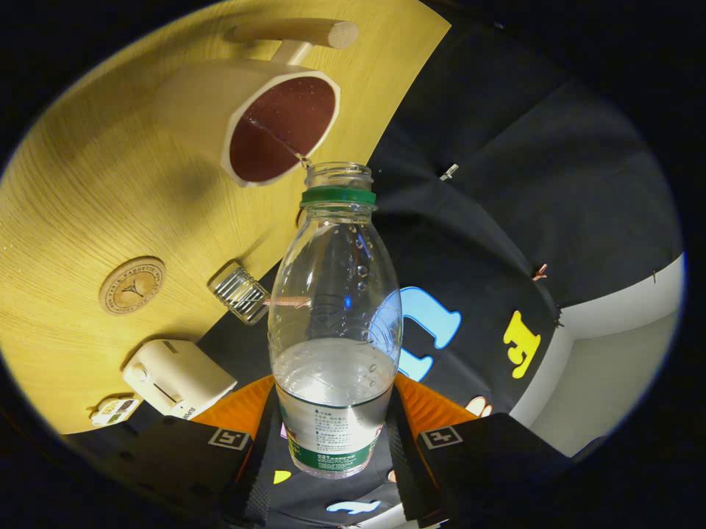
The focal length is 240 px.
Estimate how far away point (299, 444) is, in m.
0.102
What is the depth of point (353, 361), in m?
0.093
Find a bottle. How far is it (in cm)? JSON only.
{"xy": [334, 318], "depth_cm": 9.2}
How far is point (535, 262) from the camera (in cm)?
90.6
